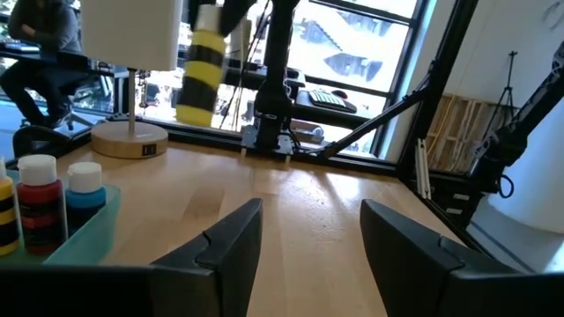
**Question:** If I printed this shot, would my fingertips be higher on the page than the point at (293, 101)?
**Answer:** nope

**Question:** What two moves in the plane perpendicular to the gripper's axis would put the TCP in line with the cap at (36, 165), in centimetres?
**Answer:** left by 24.0 centimetres, then down by 3.8 centimetres

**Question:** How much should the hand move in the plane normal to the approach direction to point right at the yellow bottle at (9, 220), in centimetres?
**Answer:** left by 27.3 centimetres, then down by 9.0 centimetres

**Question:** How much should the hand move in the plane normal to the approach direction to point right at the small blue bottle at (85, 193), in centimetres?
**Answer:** left by 20.2 centimetres, then down by 6.6 centimetres

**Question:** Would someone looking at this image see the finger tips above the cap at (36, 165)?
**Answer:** nope

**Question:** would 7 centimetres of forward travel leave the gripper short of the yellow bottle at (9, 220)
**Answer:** yep

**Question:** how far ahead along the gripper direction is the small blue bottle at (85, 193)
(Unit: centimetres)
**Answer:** 14.7 centimetres

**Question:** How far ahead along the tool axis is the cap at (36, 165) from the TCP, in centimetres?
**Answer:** 14.7 centimetres

